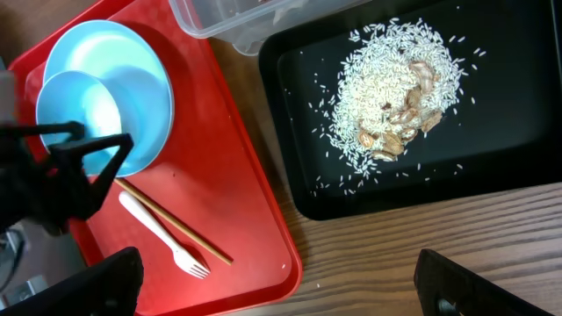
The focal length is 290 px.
Q1. Need to align with the whitish food scraps: what's my horizontal and vertical correction?
A1. Right 4.1in, up 0.3in.

Q2. How far away from the fingertips is the black tray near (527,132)?
A2. 11.4in.

Q3. How far ahead of the fingertips is the round pale-blue plate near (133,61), measured along the gripper's pointing direction?
A3. 11.0in.

